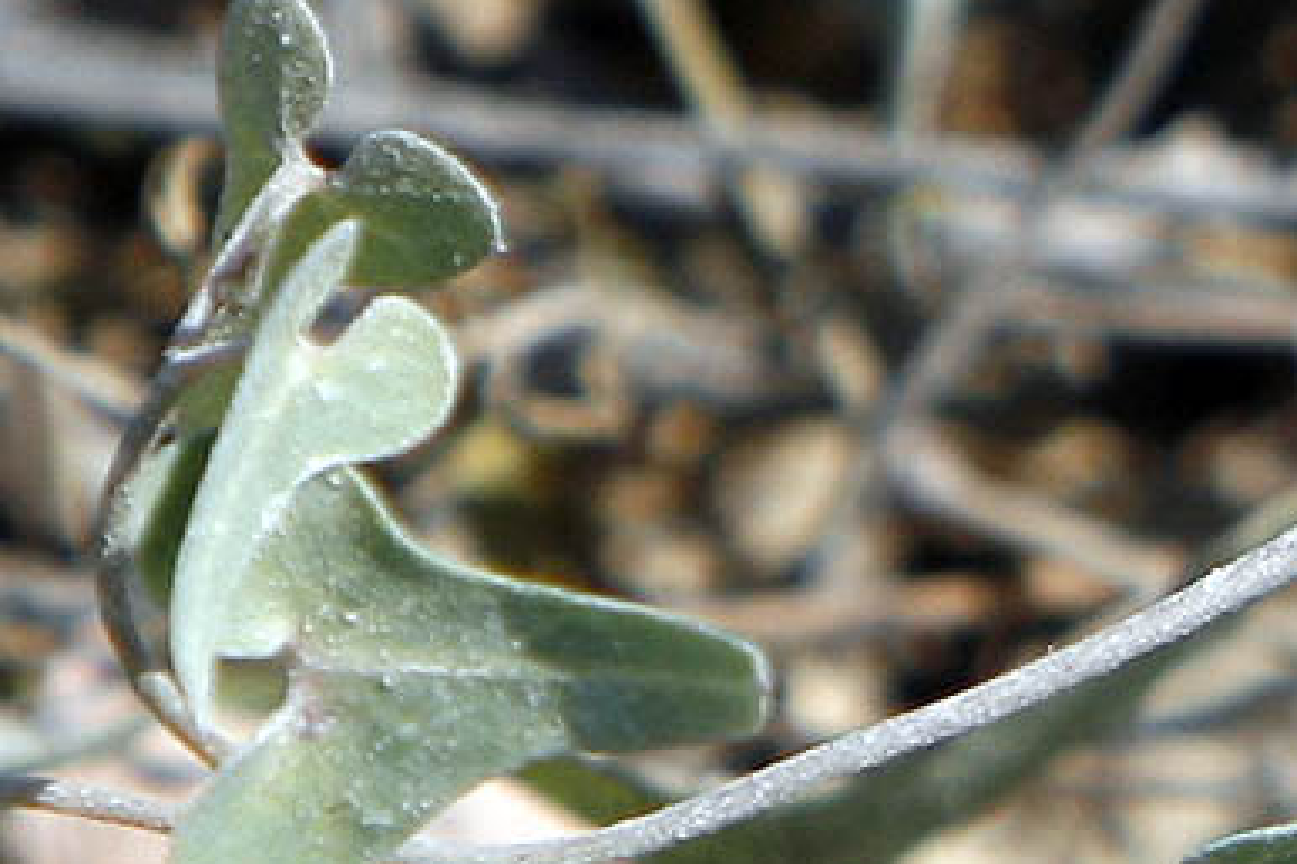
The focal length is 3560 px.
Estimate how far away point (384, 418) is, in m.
0.129
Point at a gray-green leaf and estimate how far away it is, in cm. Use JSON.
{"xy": [418, 707], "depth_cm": 13.2}
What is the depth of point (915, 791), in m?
0.172
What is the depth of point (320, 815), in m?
0.129
